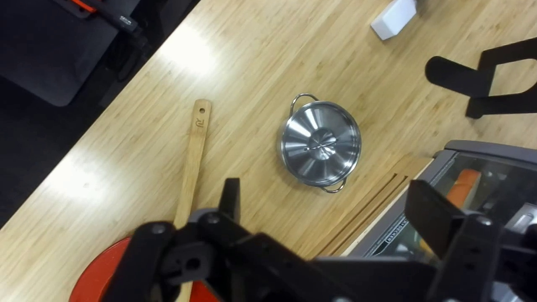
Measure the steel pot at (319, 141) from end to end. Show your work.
Physical size ≈ 12.0 cm
Edge pixels: (304, 183), (335, 104)
Apparent size = √((335 - 304)² + (183 - 104)²) = 85 px
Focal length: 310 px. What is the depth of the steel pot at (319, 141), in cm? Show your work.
Depth = focal length × physical size / apparent size = 310 × 12.0 / 85 = 43.8 cm
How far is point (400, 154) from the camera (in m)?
0.532
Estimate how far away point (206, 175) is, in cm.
45.2
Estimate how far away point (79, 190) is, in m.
0.414
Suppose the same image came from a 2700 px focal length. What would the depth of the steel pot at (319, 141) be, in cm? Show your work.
Depth = focal length × physical size / apparent size = 2700 × 12.0 / 85 = 381.2 cm
